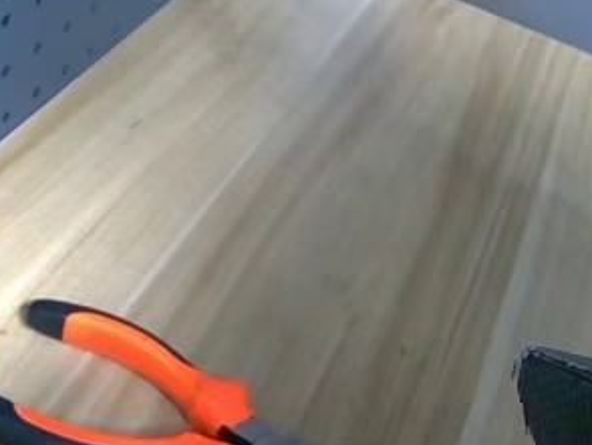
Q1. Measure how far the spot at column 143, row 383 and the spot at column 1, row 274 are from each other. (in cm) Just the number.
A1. 7.5

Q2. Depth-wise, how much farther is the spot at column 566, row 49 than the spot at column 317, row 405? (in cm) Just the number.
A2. 29.5

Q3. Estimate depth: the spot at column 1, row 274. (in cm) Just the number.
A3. 30.3

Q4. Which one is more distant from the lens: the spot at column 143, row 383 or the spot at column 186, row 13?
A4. spot at column 186, row 13

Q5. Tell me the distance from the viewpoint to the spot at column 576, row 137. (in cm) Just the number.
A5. 50.8

